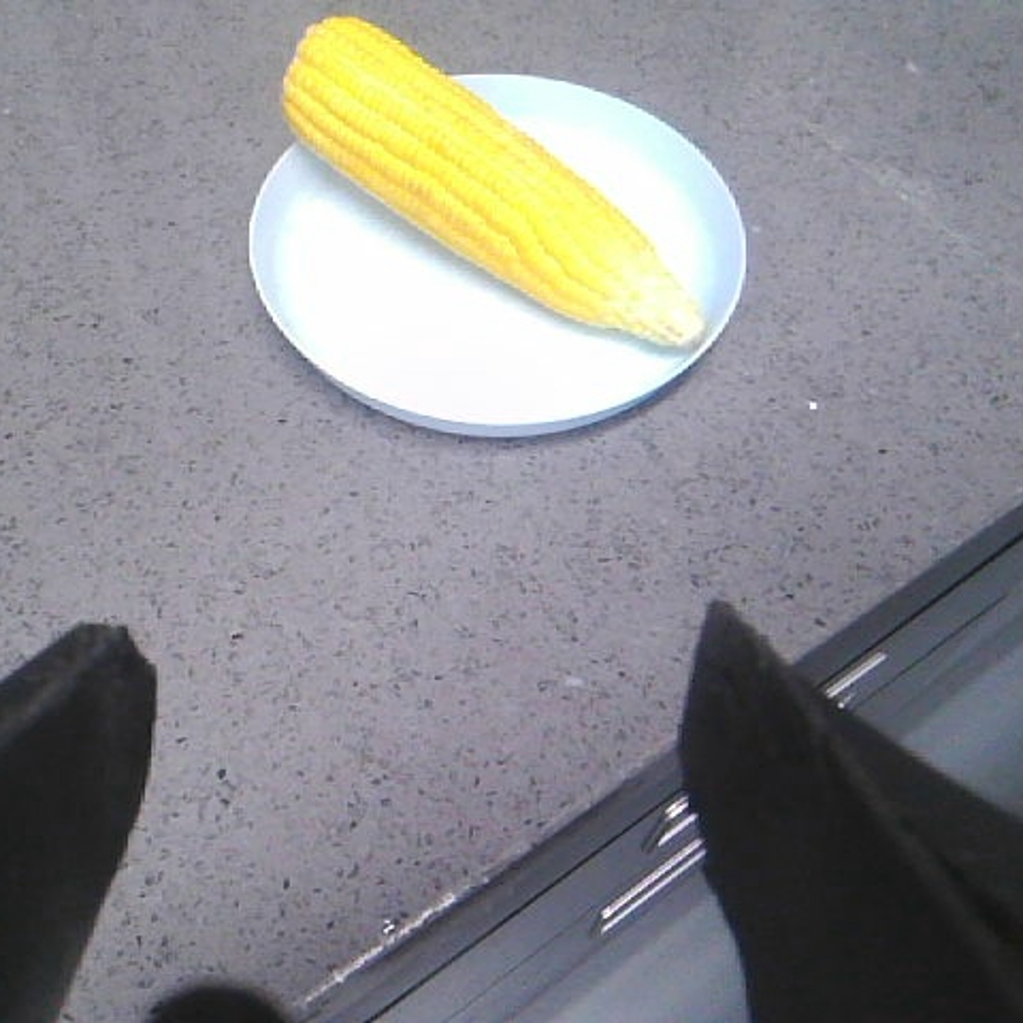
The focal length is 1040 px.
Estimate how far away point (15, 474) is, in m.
0.352
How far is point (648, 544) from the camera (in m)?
0.335
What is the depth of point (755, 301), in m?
0.396
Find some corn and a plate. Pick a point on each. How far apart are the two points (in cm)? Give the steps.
Corn: pixel (367, 105), depth ≈ 37.5 cm
Plate: pixel (406, 325), depth ≈ 38.3 cm
Gap in the image plane ≈ 7.8 cm
Depth gap = 38.3 − 37.5 = 0.8 cm
Distance = √(gap in the image plane² + depth gap²) = √(7.8² + 0.8²) = 7.8 cm
